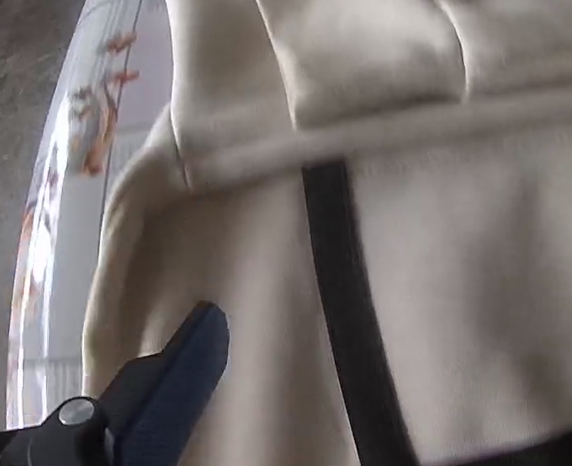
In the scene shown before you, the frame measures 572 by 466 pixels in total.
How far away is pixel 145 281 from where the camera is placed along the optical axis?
18.0 cm

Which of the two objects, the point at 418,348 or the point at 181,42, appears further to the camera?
the point at 181,42

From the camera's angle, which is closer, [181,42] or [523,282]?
[523,282]

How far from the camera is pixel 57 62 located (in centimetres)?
102.4

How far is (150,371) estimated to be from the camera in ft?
0.30

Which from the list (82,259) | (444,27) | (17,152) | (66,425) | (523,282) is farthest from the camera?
(17,152)

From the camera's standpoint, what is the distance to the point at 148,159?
0.18 metres

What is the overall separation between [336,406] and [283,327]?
3.0 centimetres

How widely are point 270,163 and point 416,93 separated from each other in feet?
0.19

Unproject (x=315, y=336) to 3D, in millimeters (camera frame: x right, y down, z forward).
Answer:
(9, 33, 163)

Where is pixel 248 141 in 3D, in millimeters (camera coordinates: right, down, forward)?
(-13, -31, 177)

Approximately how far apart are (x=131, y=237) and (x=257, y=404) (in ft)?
0.23

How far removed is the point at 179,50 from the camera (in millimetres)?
201

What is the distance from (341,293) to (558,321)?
69mm

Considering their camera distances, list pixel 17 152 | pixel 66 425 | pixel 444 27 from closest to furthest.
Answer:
pixel 66 425 < pixel 444 27 < pixel 17 152

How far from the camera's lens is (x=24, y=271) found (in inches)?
8.36

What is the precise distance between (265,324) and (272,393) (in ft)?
0.07

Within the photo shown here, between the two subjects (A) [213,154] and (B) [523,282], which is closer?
(B) [523,282]

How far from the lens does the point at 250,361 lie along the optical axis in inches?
6.48

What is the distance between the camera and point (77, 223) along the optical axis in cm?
20.6

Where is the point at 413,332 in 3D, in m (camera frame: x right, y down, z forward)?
(0.038, 0.031, 0.153)

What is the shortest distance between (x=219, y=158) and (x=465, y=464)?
0.13 metres

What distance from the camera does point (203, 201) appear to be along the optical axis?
0.19 metres
